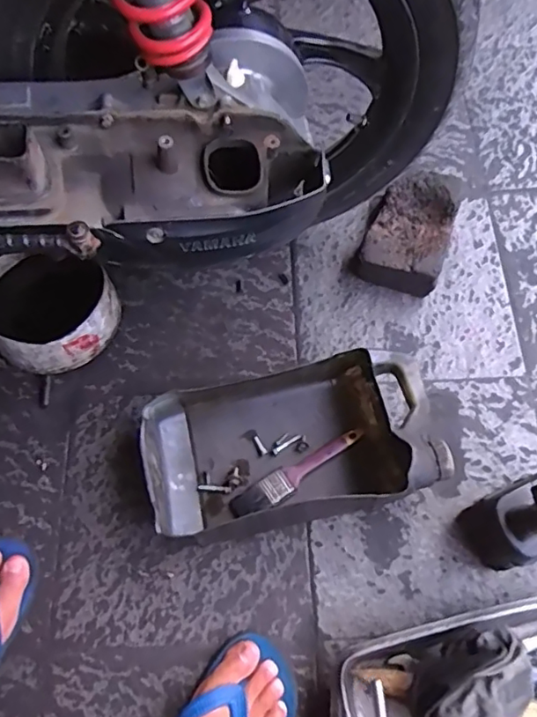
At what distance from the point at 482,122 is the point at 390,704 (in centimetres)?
81.8

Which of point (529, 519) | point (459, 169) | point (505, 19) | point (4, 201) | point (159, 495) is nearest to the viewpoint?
point (4, 201)

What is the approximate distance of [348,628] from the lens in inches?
24.20

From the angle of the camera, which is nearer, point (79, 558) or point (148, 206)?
point (148, 206)

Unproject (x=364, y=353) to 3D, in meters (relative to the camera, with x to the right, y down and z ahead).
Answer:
(0.114, -0.006, 0.663)

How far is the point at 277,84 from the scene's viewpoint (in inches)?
22.11

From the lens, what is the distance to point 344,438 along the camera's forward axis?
0.69 m

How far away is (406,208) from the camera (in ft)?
2.57

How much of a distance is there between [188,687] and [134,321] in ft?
1.48

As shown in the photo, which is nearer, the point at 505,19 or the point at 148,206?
the point at 148,206

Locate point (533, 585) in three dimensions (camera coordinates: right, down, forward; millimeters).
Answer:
(297, 255, 622)

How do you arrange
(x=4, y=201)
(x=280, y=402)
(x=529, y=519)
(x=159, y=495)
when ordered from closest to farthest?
1. (x=4, y=201)
2. (x=529, y=519)
3. (x=159, y=495)
4. (x=280, y=402)

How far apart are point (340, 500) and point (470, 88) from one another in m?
0.71

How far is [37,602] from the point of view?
633mm

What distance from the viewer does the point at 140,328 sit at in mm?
762

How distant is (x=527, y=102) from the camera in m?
0.89

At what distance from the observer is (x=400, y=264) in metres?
0.73

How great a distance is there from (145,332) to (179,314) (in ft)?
0.17

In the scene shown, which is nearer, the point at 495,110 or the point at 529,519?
the point at 529,519

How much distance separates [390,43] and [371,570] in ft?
1.82

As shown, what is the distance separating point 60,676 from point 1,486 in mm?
230

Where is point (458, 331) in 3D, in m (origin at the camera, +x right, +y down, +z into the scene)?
(0.256, -0.036, 0.746)

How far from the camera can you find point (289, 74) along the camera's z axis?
21.98 inches
